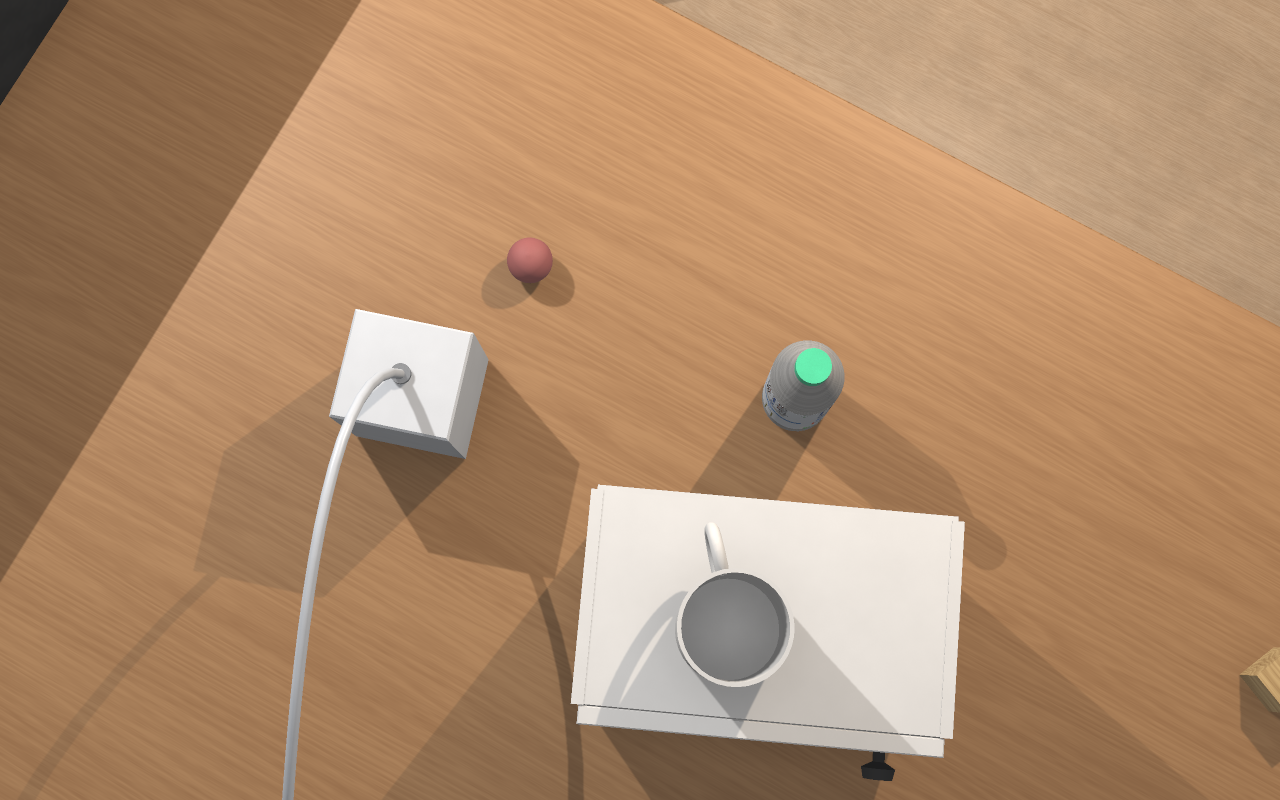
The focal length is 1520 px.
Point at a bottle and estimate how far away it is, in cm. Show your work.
Pixel: (802, 385)
Edge pixels: (771, 370), (834, 402)
Apparent size = √((834 - 771)² + (402 - 370)²) = 71 px
Real size ≈ 6.0 cm
Depth = focal length · real size / apparent size = 1520 · 6.0 / 71 = 128.5 cm
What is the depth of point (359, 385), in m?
1.30
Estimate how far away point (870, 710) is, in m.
1.12
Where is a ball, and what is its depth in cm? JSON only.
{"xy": [529, 260], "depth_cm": 139.8}
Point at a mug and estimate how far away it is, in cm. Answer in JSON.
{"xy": [733, 622], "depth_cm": 113.3}
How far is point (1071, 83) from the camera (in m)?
2.17
